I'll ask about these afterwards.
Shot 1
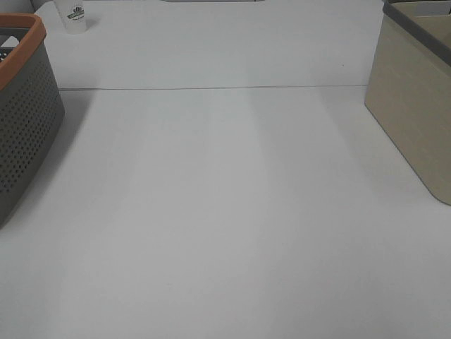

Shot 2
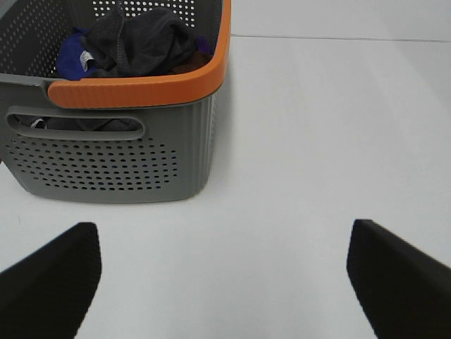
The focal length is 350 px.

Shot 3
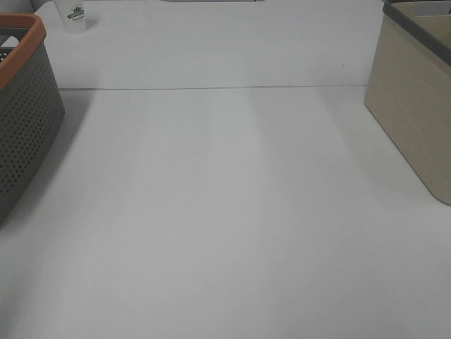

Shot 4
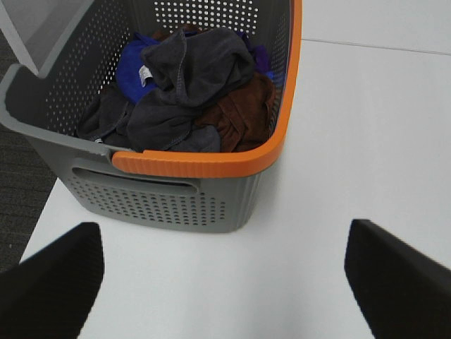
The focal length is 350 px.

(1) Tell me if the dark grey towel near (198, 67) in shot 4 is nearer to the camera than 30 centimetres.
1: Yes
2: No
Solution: 2
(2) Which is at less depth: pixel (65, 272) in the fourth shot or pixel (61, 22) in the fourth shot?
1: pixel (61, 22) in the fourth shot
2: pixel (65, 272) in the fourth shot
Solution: 2
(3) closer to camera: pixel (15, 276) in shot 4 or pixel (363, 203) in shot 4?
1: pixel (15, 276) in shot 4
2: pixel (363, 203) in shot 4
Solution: 1
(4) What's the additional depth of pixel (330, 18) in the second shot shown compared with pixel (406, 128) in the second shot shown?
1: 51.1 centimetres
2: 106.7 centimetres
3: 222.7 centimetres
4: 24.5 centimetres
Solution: 4
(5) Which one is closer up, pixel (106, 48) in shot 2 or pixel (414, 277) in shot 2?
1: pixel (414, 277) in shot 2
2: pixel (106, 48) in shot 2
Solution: 1
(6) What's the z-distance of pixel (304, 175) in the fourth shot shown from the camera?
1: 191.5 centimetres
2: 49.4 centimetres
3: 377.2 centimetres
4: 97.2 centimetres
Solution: 2
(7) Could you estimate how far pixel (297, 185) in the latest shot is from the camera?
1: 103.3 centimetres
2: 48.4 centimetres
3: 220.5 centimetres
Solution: 2
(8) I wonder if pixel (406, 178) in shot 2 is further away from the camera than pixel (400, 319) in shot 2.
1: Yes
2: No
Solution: 1
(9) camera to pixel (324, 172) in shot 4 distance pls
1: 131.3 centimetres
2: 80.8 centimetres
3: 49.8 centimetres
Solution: 3
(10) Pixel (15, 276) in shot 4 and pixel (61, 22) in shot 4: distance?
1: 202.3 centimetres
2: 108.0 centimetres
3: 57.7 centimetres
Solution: 3
